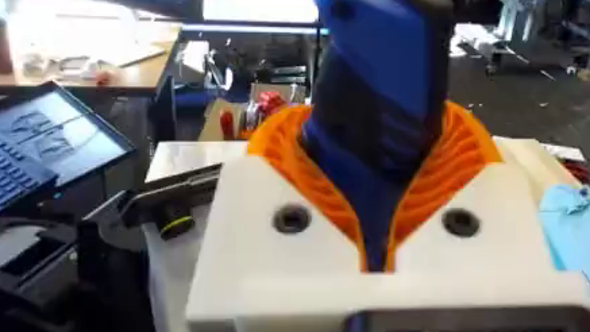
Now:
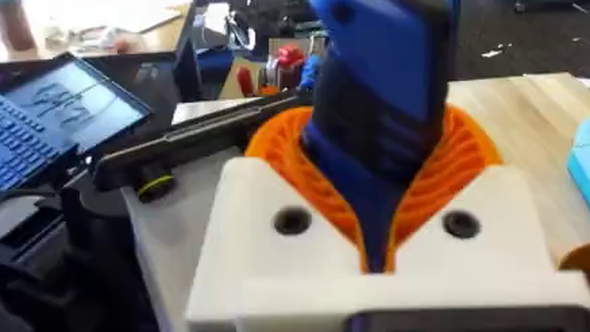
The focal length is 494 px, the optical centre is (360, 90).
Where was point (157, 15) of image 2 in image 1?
[141, 50]
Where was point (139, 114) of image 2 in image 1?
[122, 149]
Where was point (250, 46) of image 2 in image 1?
[226, 86]
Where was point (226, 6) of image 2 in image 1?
[205, 44]
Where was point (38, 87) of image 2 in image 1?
[18, 114]
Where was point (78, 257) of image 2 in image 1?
[81, 287]
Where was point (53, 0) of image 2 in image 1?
[35, 26]
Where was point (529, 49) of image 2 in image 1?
[499, 110]
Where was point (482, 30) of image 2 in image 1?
[454, 88]
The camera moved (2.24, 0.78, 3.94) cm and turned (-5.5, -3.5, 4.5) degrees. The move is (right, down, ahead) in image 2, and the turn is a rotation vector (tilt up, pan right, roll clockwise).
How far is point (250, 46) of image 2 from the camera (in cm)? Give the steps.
Same point in image 1: (226, 86)
Lens distortion: small
Without the rotation = (226, 86) rotated by (5.5, 3.5, -4.5) degrees = (256, 48)
Parallax in x = 256 - 250 = 6 px, too small to triangulate
Depth: about 273.0 cm
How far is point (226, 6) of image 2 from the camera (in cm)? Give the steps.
Same point in image 1: (205, 44)
Lens distortion: small
Without the rotation = (205, 44) rotated by (5.5, 3.5, -4.5) degrees = (231, 8)
Parallax in x = 231 - 226 = 5 px, too small to triangulate
Depth: about 302.5 cm
